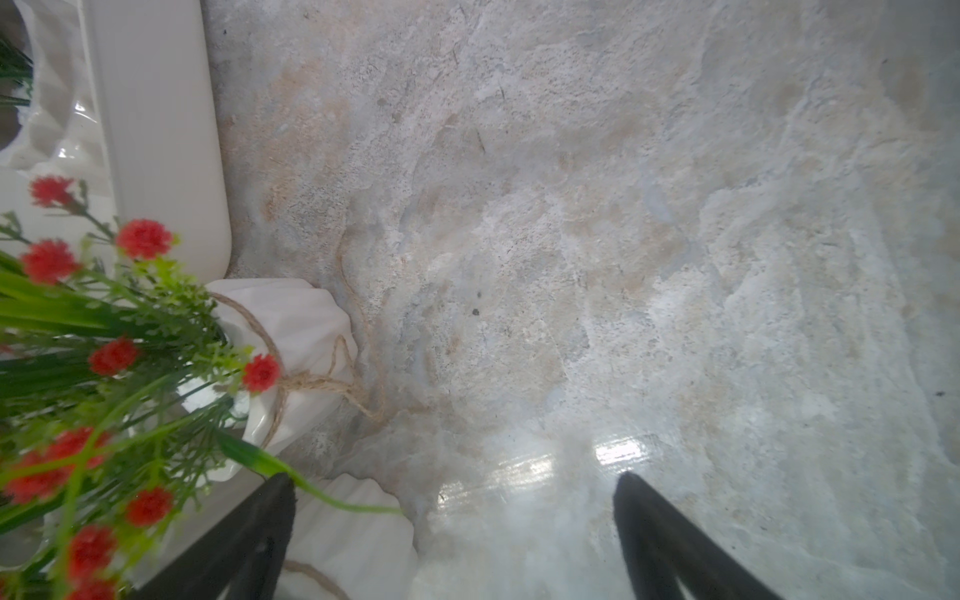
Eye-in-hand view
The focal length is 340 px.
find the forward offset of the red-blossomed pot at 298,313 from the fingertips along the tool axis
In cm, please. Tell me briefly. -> 10.1 centimetres more.
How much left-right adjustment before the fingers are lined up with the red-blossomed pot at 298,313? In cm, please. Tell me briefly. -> 9.1 centimetres left or so.
